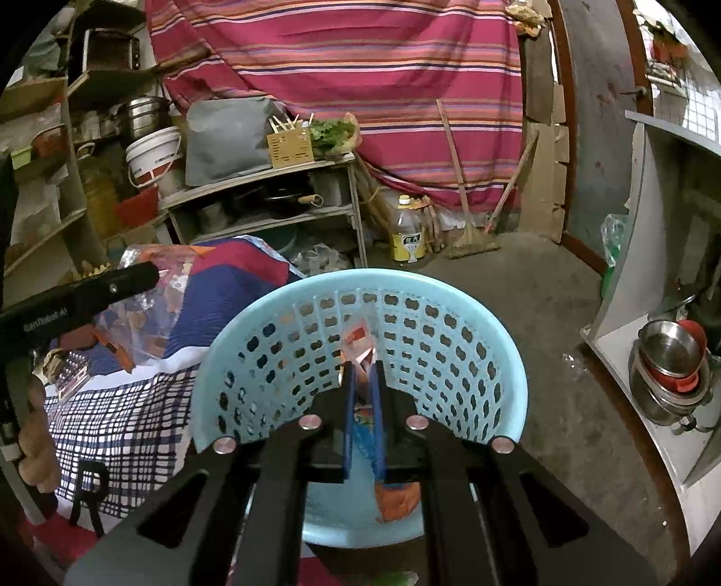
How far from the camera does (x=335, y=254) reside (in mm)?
1124

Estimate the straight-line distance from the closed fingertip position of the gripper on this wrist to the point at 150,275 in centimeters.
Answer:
14.3

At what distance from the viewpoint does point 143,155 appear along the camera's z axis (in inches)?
32.29

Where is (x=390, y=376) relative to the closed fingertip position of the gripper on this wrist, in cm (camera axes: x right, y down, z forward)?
(3.5, 6.7, 21.7)

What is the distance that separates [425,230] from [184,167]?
3.887ft

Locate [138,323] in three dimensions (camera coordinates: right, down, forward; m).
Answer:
(-0.140, 0.017, 0.132)

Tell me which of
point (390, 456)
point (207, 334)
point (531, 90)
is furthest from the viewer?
point (531, 90)

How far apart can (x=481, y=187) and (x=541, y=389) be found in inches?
43.37

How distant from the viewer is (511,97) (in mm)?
1037

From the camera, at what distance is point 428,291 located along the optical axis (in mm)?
268

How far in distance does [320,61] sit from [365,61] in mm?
205

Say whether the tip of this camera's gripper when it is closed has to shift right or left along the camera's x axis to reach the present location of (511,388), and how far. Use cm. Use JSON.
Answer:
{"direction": "right", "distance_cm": 10.0}

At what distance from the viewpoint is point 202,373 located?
18.4 cm

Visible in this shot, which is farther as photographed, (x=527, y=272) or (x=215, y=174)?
(x=527, y=272)

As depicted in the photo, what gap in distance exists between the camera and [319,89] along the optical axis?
0.986 meters

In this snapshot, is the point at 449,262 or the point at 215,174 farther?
the point at 449,262

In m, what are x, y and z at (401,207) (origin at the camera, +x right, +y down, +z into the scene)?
(0.169, -0.380, 1.136)

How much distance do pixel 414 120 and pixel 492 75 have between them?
0.529m

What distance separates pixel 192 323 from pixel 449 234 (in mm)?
1328

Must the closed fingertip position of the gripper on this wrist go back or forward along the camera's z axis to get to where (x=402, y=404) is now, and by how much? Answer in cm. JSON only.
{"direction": "back", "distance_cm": 4.0}

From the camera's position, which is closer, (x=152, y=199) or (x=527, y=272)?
(x=152, y=199)

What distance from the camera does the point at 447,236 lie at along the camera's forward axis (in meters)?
1.372

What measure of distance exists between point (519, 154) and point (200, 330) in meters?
1.658

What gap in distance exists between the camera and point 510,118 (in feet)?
3.638

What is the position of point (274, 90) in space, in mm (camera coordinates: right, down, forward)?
(-400, -938, 967)

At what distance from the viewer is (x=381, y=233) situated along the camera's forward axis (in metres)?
1.306

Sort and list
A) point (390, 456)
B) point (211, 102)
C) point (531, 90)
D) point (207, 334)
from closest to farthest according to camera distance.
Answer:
point (390, 456)
point (207, 334)
point (211, 102)
point (531, 90)
